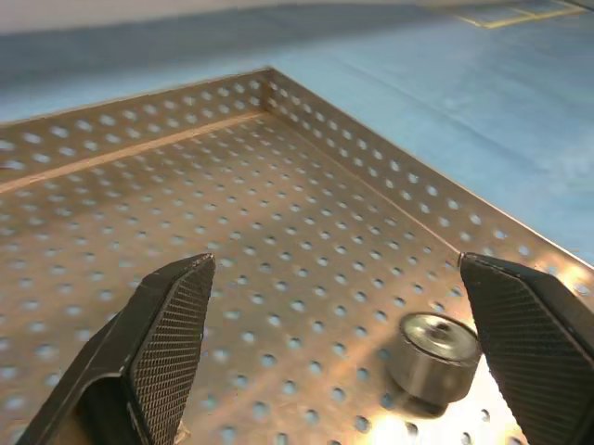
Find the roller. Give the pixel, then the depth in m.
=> 433,354, 0.150 m
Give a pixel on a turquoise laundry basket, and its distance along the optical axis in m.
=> This photo doesn't show any turquoise laundry basket.
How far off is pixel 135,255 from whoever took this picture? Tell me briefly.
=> Around 0.203 m.
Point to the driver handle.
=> I can't see the driver handle here.
